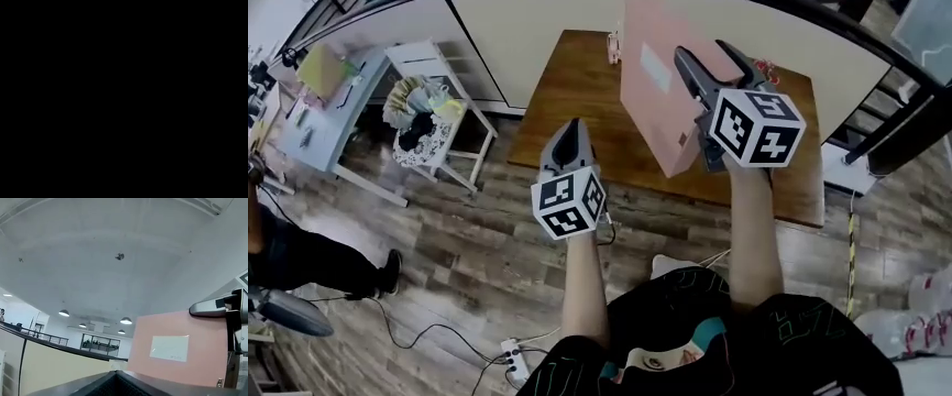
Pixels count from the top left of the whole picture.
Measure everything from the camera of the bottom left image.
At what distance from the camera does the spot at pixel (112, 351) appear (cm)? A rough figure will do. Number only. 674
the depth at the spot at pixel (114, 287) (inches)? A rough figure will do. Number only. 167
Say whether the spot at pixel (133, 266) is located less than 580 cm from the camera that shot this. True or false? true
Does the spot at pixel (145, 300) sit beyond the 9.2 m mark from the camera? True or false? false
